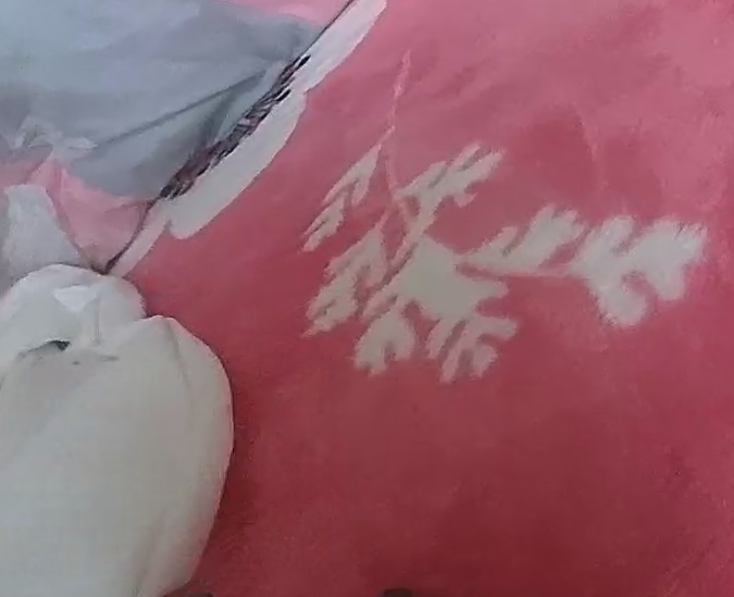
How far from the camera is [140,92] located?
1.395ft

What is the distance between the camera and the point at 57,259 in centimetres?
46.6

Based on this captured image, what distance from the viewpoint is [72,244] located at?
1.539 ft

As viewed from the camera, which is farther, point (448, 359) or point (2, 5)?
point (2, 5)

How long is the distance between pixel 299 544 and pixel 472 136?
0.141m

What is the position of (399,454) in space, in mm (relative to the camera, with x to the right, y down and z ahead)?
(8, 36, 186)

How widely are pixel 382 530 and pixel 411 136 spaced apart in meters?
0.162

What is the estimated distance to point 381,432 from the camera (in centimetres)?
19.7

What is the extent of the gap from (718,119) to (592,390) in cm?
7.8

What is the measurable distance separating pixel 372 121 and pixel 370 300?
4.58 inches

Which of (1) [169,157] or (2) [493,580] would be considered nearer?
(2) [493,580]

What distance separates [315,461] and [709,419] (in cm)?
10.5

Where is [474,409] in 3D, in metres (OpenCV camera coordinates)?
(0.024, 0.024, 0.179)

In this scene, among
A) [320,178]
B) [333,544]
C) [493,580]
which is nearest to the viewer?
[493,580]

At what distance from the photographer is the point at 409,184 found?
0.881ft

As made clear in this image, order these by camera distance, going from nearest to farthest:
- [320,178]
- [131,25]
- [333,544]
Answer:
[333,544] → [320,178] → [131,25]

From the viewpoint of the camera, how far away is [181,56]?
42.1 cm

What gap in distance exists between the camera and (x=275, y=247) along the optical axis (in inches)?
12.38

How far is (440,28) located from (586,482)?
0.834ft

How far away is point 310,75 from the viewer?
43.8 cm

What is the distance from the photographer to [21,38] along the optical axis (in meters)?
0.389

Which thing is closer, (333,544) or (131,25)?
(333,544)

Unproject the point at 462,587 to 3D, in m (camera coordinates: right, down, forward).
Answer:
(0.019, 0.056, 0.151)
